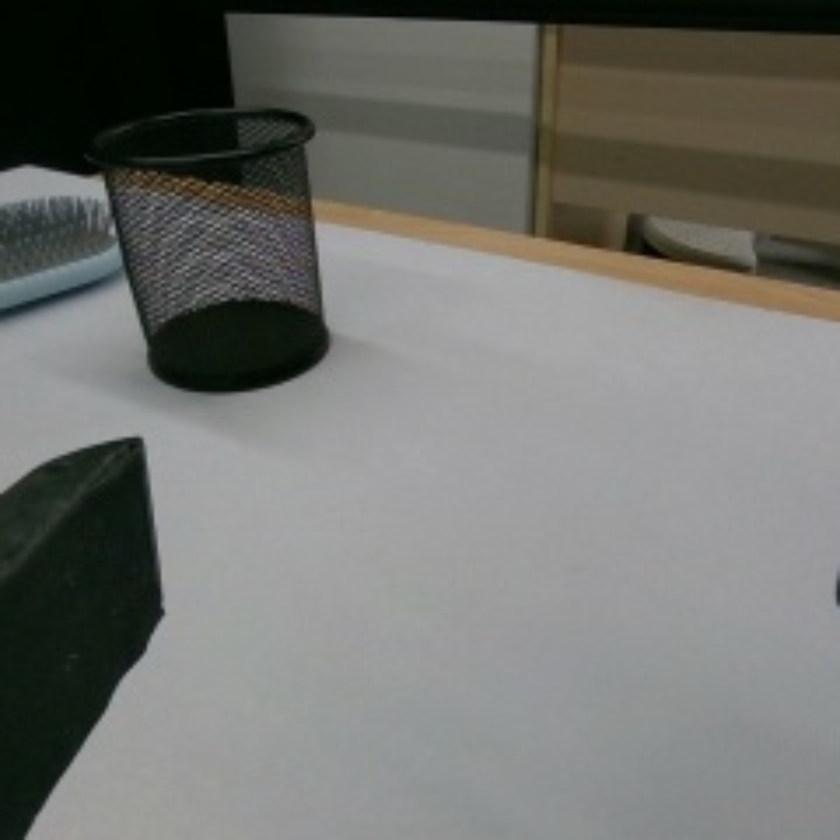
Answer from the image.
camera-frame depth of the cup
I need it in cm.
27.0 cm
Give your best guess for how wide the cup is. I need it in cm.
7.5 cm
